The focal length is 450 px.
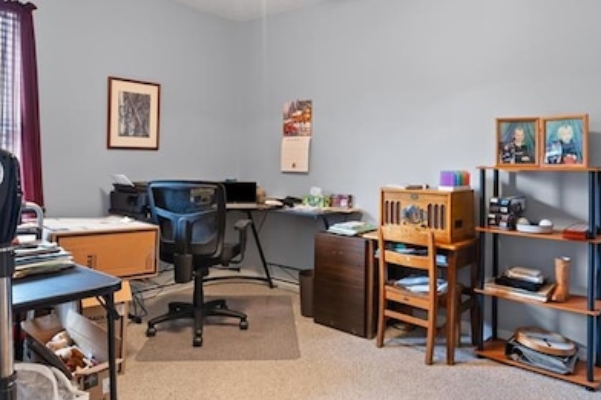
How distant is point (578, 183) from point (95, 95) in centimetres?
347

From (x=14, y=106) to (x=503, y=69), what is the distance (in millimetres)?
3312

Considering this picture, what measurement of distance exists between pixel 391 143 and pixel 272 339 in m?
1.72

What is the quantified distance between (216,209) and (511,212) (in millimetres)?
1855

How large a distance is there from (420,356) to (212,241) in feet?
4.99

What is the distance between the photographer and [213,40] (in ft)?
14.3

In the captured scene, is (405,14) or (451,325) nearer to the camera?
(451,325)

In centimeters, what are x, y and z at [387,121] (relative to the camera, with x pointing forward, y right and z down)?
(354, 69, -63)

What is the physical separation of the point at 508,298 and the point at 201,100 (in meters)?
3.13

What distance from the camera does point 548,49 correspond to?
2742 millimetres

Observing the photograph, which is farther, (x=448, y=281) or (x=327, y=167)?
(x=327, y=167)

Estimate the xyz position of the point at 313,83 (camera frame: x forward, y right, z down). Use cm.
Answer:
(403, 12, -106)

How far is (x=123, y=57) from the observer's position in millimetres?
3684

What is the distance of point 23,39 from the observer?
3053 mm

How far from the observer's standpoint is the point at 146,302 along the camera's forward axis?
3.80 meters

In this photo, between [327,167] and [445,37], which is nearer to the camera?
[445,37]

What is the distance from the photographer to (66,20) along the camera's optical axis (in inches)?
130

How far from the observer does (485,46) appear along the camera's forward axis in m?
3.00

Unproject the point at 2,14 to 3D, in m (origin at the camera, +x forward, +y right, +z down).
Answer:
(2.95, -1.99, -1.24)

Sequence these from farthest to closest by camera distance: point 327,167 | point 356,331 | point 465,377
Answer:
point 327,167 > point 356,331 > point 465,377

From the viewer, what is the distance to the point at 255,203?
404 cm

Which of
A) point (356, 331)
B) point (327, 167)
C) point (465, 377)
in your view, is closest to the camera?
point (465, 377)

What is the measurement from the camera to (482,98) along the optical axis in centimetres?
303
